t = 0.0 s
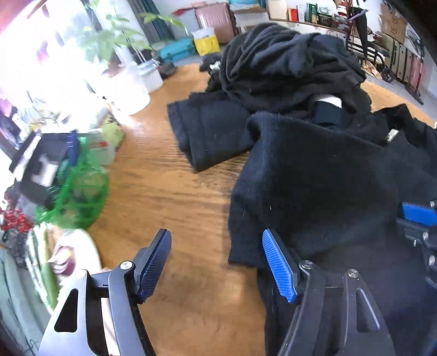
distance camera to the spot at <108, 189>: 22.4 centimetres
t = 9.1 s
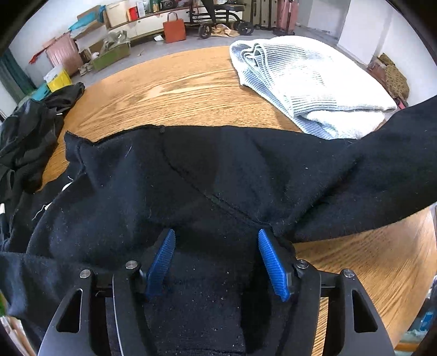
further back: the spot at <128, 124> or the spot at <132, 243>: the spot at <128, 124>
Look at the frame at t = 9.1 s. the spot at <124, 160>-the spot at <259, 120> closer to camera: the spot at <124, 160>
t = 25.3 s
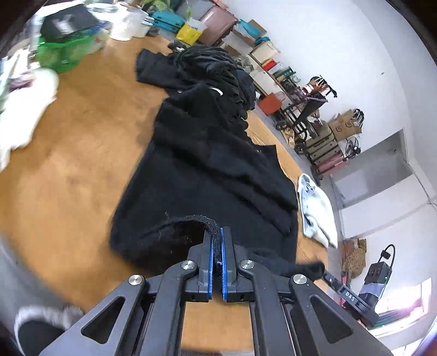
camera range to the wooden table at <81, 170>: 17.4 centimetres
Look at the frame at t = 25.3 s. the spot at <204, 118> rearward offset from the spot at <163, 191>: 8.7 centimetres
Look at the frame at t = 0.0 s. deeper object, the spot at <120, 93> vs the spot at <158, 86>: the spot at <158, 86>
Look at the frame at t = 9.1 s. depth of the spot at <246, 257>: 12.3 centimetres
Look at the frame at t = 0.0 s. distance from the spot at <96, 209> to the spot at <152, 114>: 21.1 centimetres
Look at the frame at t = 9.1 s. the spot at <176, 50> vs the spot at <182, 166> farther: the spot at <176, 50>
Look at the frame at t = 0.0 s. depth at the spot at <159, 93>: 34.6 centimetres
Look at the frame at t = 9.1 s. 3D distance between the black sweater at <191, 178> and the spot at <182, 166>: 1.5 centimetres
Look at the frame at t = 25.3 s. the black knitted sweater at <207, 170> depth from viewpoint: 30.2 centimetres
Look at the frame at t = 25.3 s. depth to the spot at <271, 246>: 34.2 centimetres
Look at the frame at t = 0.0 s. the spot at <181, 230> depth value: 16.9 centimetres
